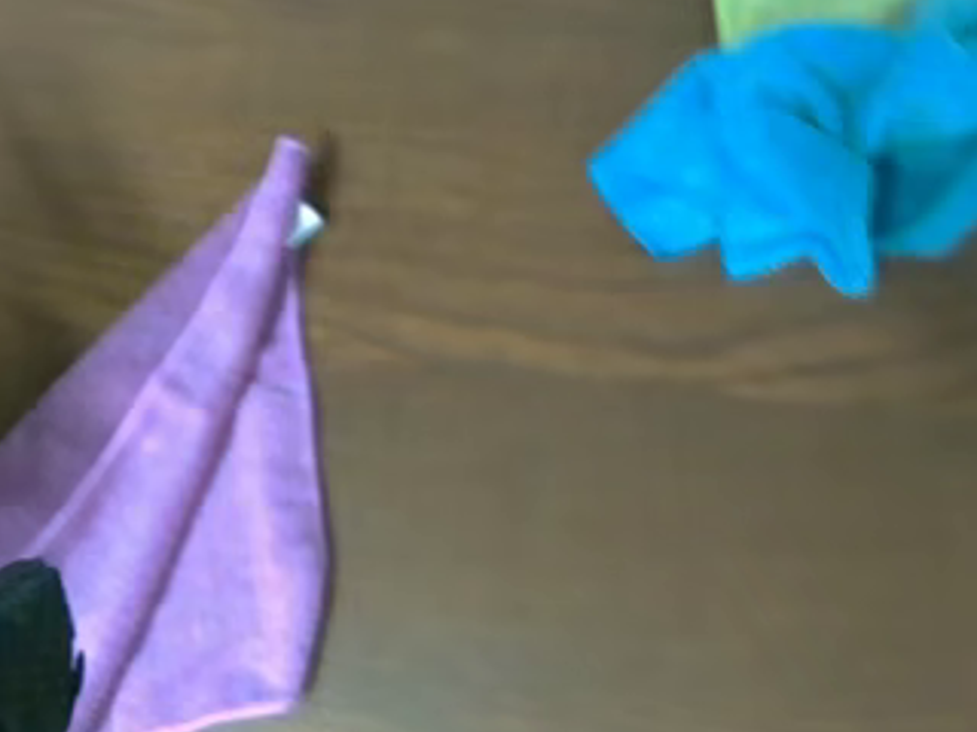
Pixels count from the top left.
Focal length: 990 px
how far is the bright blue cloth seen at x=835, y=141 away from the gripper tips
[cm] Distance is 38.2 centimetres.
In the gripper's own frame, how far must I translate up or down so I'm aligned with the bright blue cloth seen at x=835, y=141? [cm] You'd move 5.9 centimetres down.
